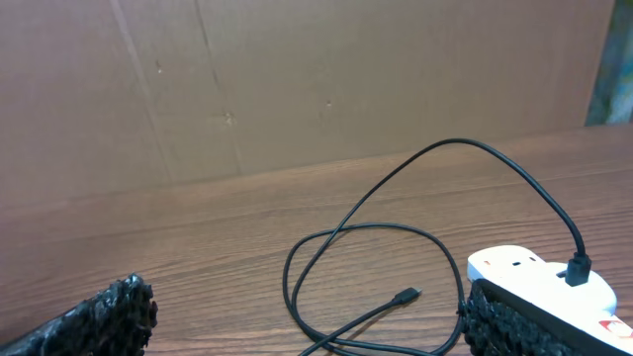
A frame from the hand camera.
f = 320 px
### Now determine: the point at [368, 106] or the point at [418, 340], which is farther from the camera? Answer in a sentence.
It's the point at [368, 106].

### Looking at this photo, what's the depth of the point at [437, 133]? A rough figure will do. Answer in a sentence.
That's 24 inches.

### What's the depth to the point at [285, 82]? A rough figure will do. Tell me briefly.
Estimated at 23 inches.

### What distance separates the point at [575, 202] from the camera? A rough figure will do. Answer in a sentence.
I'd estimate 16 inches.

### Depth reading at the point at [435, 90]? A rough figure will do. Tell me briefly.
About 23 inches.

### Tell me the distance between the camera and the point at [95, 209]. A rough figure will do. Tell me briefly.
24 inches or so.

### Could you work out the distance between the point at [418, 340] and the point at [95, 209]? A rough figure will do. Answer in a sentence.
I get 24 inches.

### How far would I have to move to get from the point at [437, 133] to the point at [285, 82] in a straight line? A rough figure will do. Answer in a sentence.
My estimate is 12 inches.

